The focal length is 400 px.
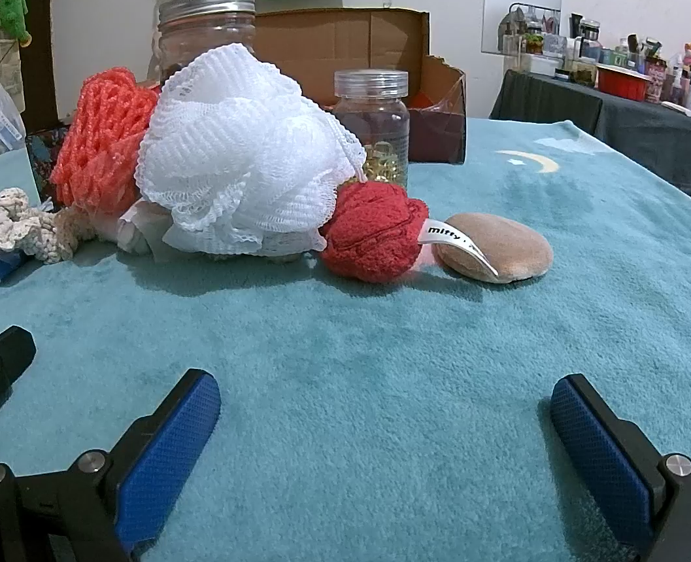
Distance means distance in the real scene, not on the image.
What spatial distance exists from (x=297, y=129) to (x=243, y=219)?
3.8 cm

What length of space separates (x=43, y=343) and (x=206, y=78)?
12.4 cm

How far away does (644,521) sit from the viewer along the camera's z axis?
1.94 inches

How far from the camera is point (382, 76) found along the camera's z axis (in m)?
0.184

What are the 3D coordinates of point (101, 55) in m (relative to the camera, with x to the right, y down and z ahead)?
(-1.003, -0.870, 1.207)

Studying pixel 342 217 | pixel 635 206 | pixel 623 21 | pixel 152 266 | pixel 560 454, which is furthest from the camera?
pixel 623 21

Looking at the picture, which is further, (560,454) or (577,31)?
(577,31)

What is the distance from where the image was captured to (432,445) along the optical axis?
0.319 feet

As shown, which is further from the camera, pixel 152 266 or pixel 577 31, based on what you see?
pixel 577 31

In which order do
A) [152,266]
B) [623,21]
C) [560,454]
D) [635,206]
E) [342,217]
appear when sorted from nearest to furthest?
[560,454] → [342,217] → [152,266] → [635,206] → [623,21]

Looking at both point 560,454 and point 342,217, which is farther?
point 342,217

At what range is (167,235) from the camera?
0.155 metres

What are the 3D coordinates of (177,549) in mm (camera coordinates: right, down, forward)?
(-40, 62, 72)

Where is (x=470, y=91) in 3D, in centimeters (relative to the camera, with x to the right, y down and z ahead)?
(42.4, -65.8, 124.4)

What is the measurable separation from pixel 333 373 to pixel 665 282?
163 millimetres

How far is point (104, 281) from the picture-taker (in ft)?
0.550

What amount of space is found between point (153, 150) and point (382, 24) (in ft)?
1.437

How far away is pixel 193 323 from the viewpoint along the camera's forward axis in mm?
142

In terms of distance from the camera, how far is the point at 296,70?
0.489 m

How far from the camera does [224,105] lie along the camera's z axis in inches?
5.26

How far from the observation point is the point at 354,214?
15.4cm

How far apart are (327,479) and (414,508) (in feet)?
0.072

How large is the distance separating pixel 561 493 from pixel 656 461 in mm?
29
